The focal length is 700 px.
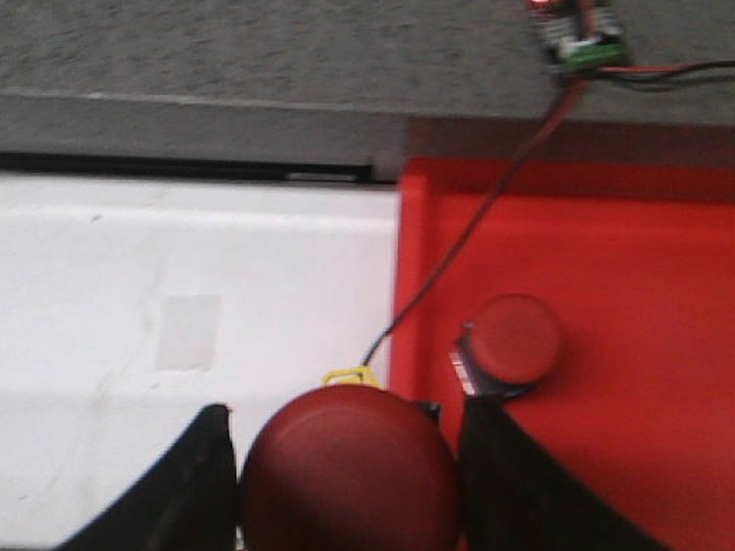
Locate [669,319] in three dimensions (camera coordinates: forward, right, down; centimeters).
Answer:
(37.0, 15.6, 2.3)

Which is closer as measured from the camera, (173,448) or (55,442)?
(173,448)

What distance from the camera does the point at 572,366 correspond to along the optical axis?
36.2 cm

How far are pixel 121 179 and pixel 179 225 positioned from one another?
4.8 centimetres

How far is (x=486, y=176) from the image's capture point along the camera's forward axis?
371 millimetres

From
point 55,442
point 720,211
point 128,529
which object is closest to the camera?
point 128,529

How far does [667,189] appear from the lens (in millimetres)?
377

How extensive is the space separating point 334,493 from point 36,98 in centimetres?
27.5

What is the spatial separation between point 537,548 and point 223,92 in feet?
0.893

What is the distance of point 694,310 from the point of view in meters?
0.371

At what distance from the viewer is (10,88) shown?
12.21 inches

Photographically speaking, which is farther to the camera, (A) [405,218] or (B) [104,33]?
(A) [405,218]

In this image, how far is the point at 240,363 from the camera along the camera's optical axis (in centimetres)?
36.6

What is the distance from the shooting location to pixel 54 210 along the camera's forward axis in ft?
1.296

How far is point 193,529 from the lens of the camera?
8.3 centimetres

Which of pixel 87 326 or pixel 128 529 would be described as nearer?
pixel 128 529

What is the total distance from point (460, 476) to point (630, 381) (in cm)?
27.6

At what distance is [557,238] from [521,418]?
0.100 meters

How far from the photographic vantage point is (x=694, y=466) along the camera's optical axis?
34.5 centimetres

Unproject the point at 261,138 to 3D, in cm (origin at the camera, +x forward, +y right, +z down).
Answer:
(33.2, -5.1, -6.6)

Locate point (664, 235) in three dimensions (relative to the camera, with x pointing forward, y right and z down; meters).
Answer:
(0.385, 0.160, -0.022)

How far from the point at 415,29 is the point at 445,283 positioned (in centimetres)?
13.2

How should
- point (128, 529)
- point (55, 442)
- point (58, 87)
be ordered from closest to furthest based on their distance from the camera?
1. point (128, 529)
2. point (58, 87)
3. point (55, 442)
